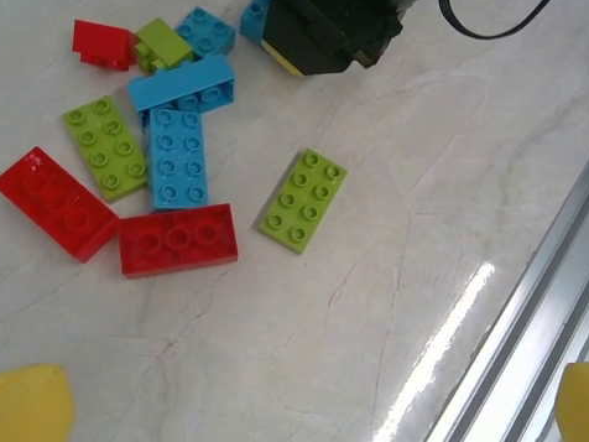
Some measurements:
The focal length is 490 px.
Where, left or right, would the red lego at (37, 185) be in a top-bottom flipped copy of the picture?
left
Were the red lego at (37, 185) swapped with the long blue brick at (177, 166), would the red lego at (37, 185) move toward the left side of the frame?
no
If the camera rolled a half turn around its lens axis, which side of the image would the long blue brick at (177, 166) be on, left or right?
right
